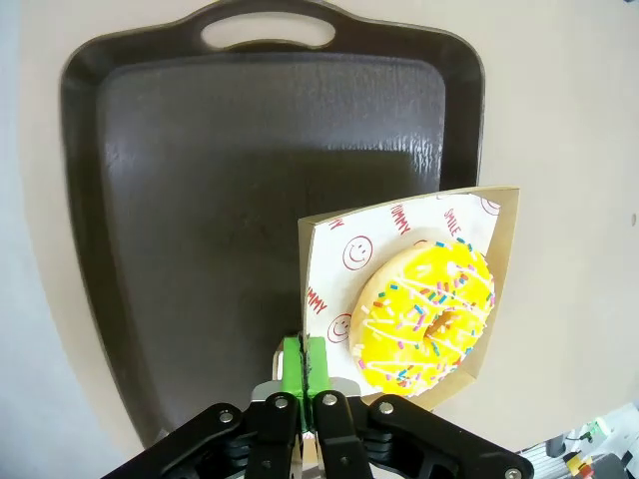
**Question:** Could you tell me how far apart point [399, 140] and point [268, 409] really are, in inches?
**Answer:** 8.2 inches

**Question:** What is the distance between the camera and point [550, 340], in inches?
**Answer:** 13.5 inches

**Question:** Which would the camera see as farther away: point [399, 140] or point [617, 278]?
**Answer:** point [617, 278]

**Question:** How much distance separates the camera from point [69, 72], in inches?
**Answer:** 7.3 inches

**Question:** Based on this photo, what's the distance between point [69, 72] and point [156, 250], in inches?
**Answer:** 5.9 inches

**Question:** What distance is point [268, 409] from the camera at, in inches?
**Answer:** 3.9 inches

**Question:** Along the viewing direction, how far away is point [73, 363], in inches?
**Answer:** 11.3 inches

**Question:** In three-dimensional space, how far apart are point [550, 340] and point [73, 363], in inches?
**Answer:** 20.0 inches

